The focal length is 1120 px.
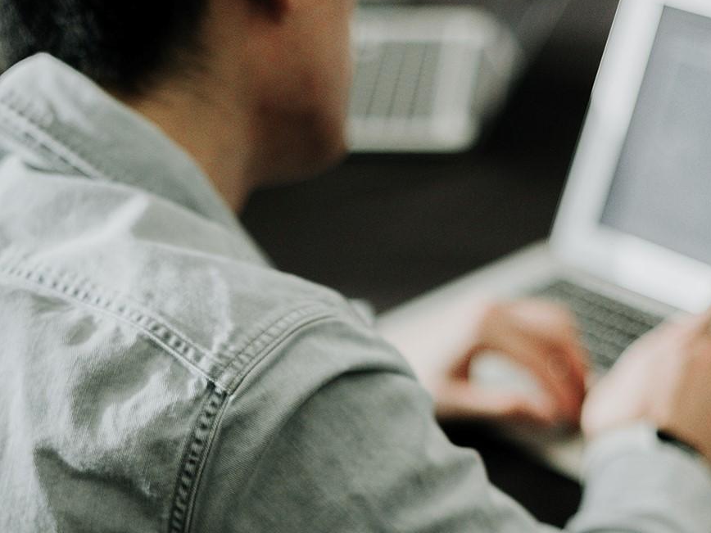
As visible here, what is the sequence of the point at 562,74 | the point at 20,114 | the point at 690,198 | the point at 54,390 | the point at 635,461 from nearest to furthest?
1. the point at 54,390
2. the point at 20,114
3. the point at 635,461
4. the point at 690,198
5. the point at 562,74

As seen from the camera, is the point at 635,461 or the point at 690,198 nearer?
the point at 635,461

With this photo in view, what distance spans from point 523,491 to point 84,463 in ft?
1.31

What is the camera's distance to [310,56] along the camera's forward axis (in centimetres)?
74

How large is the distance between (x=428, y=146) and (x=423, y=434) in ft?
2.41

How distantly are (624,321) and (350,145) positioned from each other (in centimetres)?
42

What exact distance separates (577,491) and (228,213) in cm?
33

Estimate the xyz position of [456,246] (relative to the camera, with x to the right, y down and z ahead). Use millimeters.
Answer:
(99, -19, 1113)

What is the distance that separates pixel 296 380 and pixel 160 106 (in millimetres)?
255

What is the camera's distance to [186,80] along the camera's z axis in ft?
2.27

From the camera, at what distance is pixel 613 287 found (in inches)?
40.7

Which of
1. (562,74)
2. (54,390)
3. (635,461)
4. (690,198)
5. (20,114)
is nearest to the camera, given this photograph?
(54,390)

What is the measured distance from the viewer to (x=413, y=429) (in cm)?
56

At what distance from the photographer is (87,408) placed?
51 centimetres

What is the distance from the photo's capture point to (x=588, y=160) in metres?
1.04

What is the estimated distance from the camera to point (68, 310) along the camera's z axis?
0.53 m

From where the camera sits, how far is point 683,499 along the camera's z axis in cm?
71

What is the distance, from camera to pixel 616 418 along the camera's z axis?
31.0 inches

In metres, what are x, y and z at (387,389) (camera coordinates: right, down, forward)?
(0.02, 0.06, 0.56)

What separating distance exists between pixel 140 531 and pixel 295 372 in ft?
0.34

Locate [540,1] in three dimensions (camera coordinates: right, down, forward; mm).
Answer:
(233, -336, 1439)

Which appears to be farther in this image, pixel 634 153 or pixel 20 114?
pixel 634 153

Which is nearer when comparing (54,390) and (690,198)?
(54,390)
